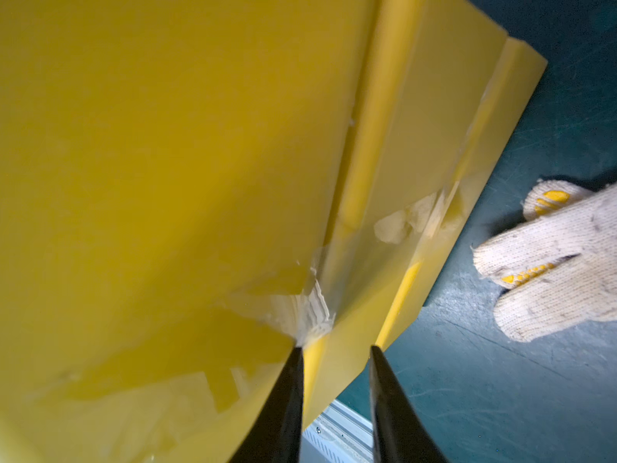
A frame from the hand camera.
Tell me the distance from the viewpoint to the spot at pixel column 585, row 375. About 6.1 inches
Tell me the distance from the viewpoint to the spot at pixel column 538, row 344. About 6.7 inches
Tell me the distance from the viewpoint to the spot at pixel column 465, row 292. About 8.0 inches
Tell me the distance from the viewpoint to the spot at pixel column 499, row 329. About 7.4 inches
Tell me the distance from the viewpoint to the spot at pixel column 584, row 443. About 6.4 inches
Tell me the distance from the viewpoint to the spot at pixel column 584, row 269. About 5.3 inches
